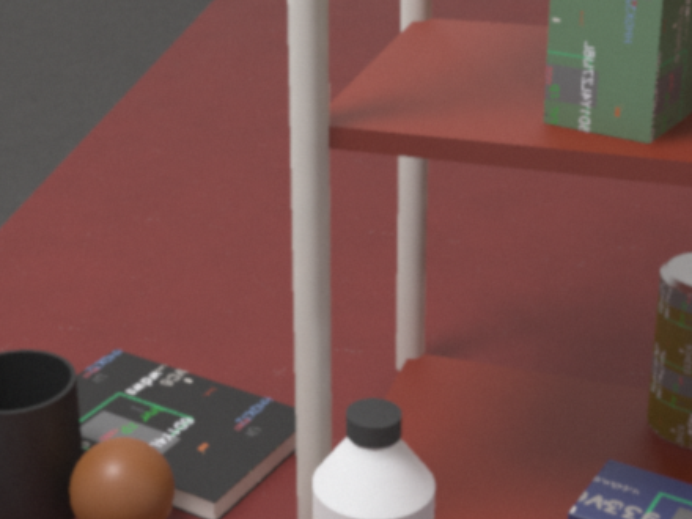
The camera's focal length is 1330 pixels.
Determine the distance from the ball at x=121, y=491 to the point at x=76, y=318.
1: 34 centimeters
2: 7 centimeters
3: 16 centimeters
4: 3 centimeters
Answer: 1
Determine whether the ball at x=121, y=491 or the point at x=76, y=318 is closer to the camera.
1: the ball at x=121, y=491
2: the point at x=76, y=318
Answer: 1
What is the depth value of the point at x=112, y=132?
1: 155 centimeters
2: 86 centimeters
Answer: 1
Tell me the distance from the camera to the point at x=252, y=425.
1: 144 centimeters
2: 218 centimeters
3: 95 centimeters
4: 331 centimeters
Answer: 3
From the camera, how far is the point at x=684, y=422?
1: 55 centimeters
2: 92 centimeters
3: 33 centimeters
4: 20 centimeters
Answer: 2
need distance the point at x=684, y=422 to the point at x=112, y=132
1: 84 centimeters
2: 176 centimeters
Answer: 1
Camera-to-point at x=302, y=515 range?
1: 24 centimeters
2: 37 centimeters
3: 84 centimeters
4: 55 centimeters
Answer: 3
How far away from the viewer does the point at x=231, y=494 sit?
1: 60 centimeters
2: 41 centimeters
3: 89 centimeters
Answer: 3
